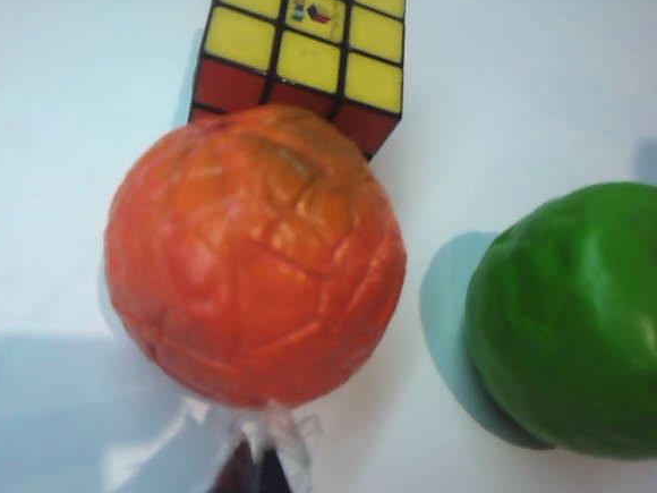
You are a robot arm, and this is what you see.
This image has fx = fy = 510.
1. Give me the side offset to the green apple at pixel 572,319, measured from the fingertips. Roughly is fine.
right: 8cm
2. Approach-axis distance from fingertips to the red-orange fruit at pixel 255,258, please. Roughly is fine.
2cm
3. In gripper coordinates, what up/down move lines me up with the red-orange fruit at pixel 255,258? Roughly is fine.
up: 3cm
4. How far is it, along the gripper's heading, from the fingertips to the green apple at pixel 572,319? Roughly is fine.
4cm
